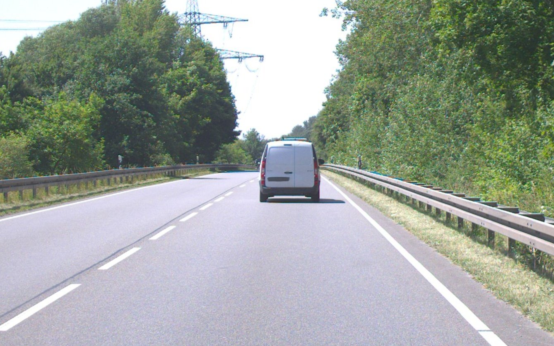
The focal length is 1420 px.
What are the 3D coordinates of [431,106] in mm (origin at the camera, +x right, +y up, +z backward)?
(5736, 2456, -52682)

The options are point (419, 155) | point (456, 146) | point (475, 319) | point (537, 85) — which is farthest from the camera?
point (419, 155)

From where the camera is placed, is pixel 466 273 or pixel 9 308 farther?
pixel 466 273

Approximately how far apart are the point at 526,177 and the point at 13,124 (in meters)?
29.3

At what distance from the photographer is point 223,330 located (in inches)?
471

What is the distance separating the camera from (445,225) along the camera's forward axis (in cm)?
2548

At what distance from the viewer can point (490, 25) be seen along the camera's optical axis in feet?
124

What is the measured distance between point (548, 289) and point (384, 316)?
2.14 meters

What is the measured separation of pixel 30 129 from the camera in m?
59.1

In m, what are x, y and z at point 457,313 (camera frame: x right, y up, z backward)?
(1.67, -1.29, -13.05)

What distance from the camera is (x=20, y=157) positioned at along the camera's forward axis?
170 feet

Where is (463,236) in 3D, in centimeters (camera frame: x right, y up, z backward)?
(303, -103, -2300)

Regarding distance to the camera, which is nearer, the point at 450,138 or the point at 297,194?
the point at 297,194

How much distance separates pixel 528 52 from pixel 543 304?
81.1ft

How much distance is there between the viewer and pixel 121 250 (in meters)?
20.9

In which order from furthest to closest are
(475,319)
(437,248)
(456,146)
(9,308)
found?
(456,146) → (437,248) → (9,308) → (475,319)

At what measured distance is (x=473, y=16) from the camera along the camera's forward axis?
38618 millimetres

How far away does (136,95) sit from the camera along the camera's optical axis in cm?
8023

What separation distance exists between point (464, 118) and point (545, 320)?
38.4 m

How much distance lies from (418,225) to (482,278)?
10.8 m

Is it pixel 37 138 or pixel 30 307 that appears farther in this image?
pixel 37 138

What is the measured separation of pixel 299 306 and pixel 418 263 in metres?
5.25

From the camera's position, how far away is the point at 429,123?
50292 mm
